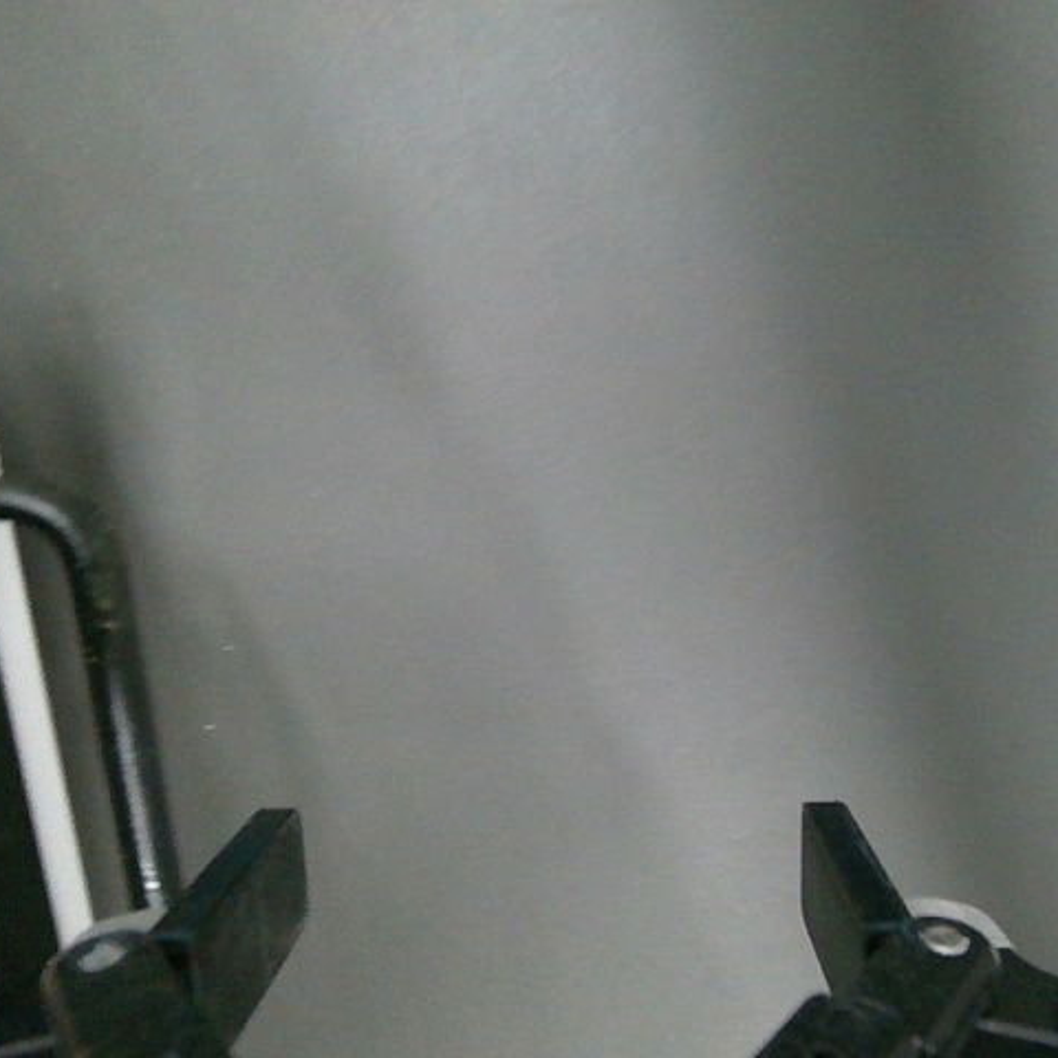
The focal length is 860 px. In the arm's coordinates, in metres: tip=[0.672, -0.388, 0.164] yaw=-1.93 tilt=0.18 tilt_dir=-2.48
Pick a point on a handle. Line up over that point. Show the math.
Handle: at (111, 684)
Going straight down, the gripper lands at: (517, 618)
Error right in the picture ≈ -0.088 m
Error up in the picture ≈ 0.031 m (as if seen from straight overhead; perspective puts the point's pixel below the landing spot)
Picture right, in the arm's axes = (cos(yaw), sin(yaw)) = (cos(-1.93), sin(-1.93)) = (-0.352, -0.936)
Picture up, in the arm's axes = (-sin(yaw), cos(yaw)) = (0.936, -0.352)
Move = error right * picture right + error up * picture up = -0.088 * (-0.352, -0.936) + 0.031 * (0.936, -0.352) = (0.060, 0.071) m
Target = tip + move = (0.672, -0.388) + (0.060, 0.071) = (0.732, -0.317) m
Distance to move = sqrt(0.060^2 + 0.071^2) = 0.093 m
Lined up already (within 0.02 m)? 0.093 >= 0.02, so no
